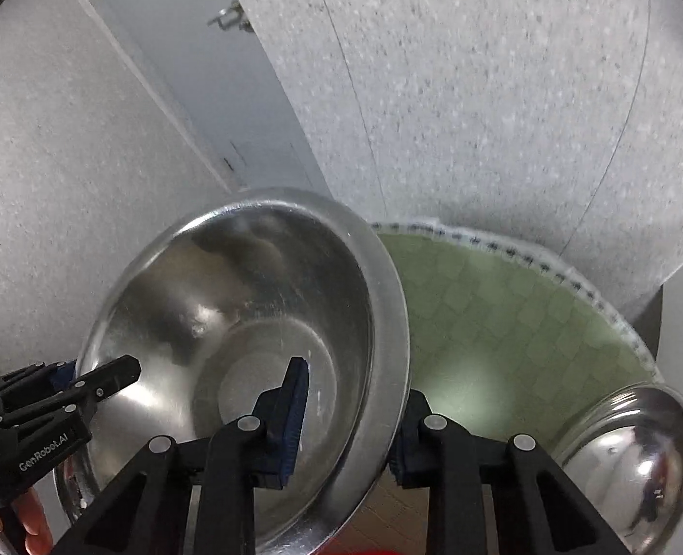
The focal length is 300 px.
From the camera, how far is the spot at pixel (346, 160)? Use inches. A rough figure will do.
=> About 34in
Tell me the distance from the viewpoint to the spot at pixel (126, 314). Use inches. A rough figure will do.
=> About 6in
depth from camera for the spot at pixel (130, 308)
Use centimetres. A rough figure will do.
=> About 16cm
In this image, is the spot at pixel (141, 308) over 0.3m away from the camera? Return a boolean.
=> False
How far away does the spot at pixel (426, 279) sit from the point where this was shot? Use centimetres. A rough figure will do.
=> About 19cm
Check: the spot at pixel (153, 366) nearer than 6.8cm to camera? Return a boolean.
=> False
